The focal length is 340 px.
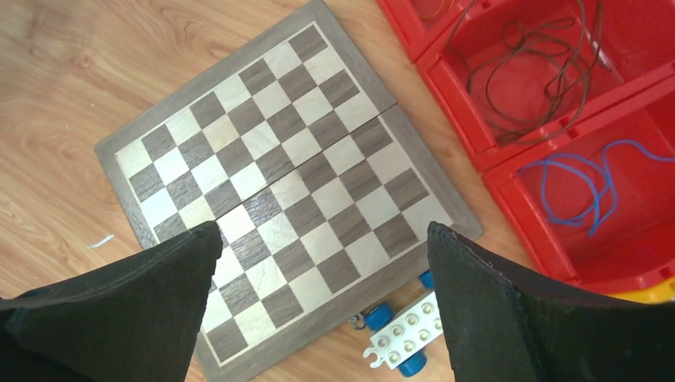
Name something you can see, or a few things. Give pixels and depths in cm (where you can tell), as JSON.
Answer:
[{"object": "chessboard", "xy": [278, 167], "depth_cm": 33.0}, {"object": "thin blue cable", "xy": [584, 179]}]

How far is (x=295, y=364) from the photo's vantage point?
1.071ft

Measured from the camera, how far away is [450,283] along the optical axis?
11.5 centimetres

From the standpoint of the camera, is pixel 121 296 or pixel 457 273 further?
pixel 457 273

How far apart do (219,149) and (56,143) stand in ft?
0.711

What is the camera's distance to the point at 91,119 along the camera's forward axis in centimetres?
39.3

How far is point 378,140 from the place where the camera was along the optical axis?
0.321 m

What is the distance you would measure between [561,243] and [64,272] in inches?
20.08

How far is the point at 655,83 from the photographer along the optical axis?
0.247m

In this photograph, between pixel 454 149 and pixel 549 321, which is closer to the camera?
pixel 549 321

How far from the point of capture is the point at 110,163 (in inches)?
13.94

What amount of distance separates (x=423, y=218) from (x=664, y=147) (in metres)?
0.231

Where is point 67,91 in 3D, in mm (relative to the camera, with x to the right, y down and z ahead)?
(-317, -116, 402)

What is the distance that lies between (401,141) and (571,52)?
191 millimetres

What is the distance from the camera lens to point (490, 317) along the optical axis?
0.086 m

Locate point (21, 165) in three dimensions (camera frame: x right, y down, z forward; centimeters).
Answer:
(-36.7, -2.8, 39.7)

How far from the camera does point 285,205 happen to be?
1.063 ft

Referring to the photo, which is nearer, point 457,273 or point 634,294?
point 457,273
